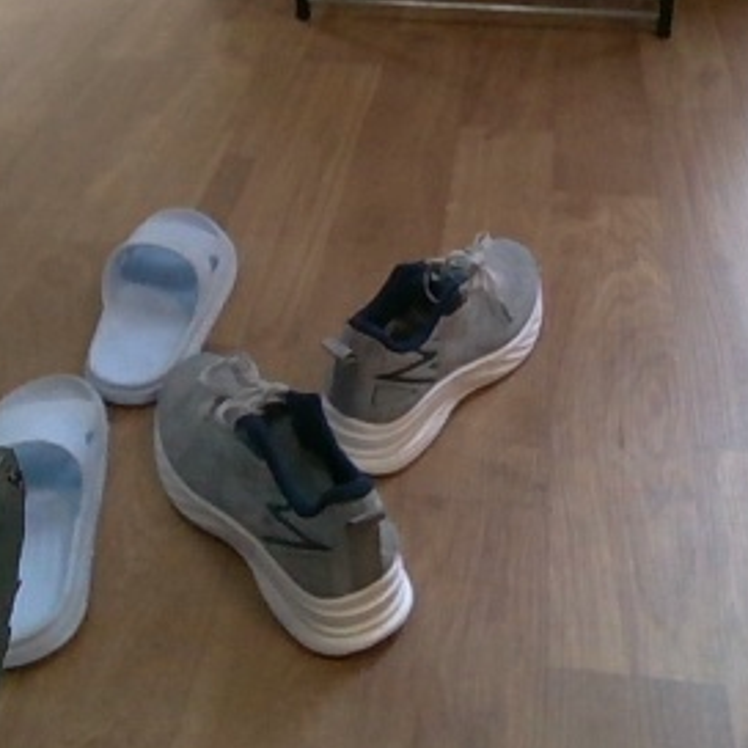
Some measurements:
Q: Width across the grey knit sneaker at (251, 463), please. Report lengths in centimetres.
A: 9.4
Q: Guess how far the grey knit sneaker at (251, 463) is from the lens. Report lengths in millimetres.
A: 708
